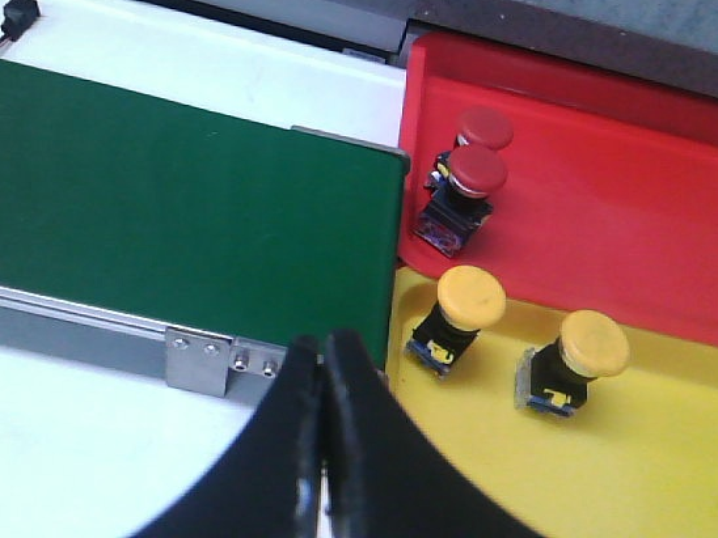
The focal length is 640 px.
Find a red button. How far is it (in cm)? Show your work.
Position in the image: (484, 126)
Edges: (459, 120), (512, 134)
Apparent size = √((512 − 459)² + (134 − 120)²) = 55 px
Actual size ≈ 3.6 cm
Distance = focal length × actual size ÷ apparent size = 640 × 3.6 ÷ 55 = 41.9 cm
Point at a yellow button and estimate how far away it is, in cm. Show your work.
Position in the image: (594, 342)
Edges: (590, 310), (599, 376)
Apparent size = √((599 − 590)² + (376 − 310)²) = 67 px
Actual size ≈ 3.6 cm
Distance = focal length × actual size ÷ apparent size = 640 × 3.6 ÷ 67 = 34.4 cm
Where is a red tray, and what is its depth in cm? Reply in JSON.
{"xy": [617, 220], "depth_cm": 50.3}
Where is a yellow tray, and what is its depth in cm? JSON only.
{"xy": [646, 462], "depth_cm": 38.6}
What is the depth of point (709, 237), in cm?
50.7
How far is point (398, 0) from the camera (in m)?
0.516
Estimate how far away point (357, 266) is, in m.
0.357
